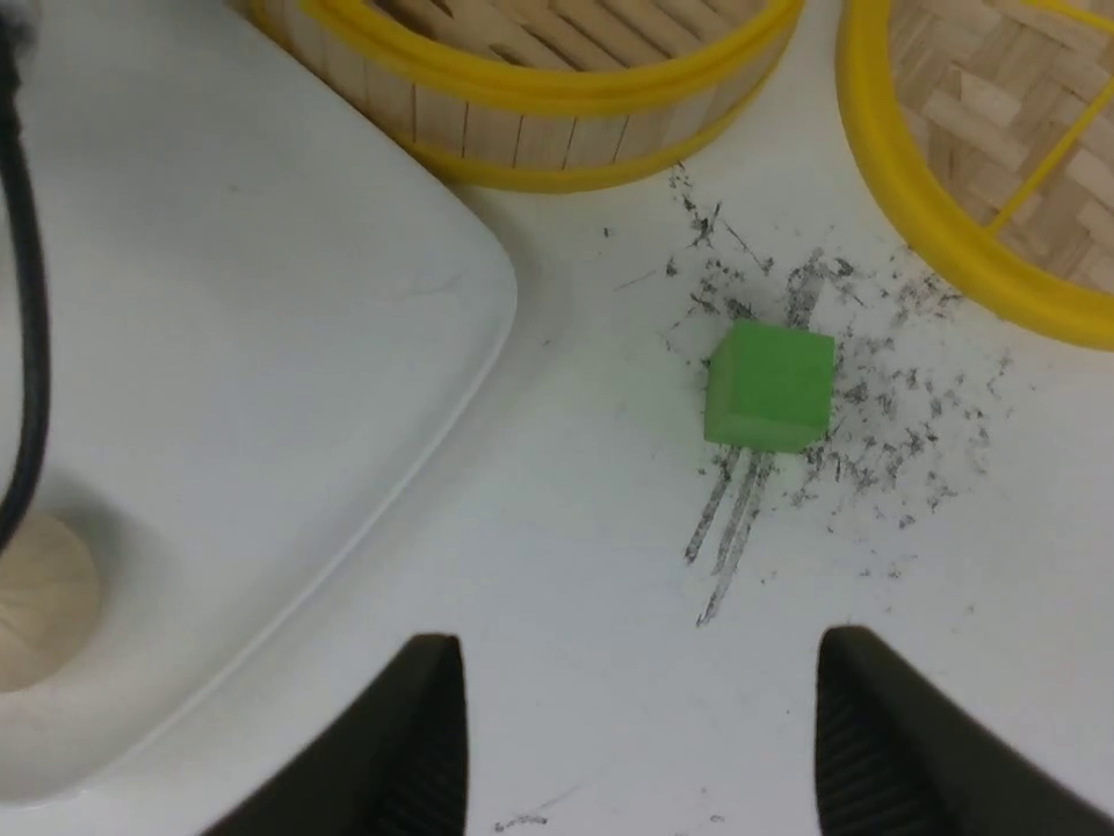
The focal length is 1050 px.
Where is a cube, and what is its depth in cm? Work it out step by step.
Location: (772, 361)
Endpoints: (709, 380), (831, 394)
Size in pixels = √((831 − 709)² + (394 − 380)²) = 123 px
Physical size ≈ 4.3 cm
Distance from the camera = focal length × physical size / size in pixels = 1050 × 4.3 / 123 = 36.7 cm
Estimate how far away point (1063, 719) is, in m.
0.372
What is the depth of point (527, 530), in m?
0.361
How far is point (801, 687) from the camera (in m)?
0.360
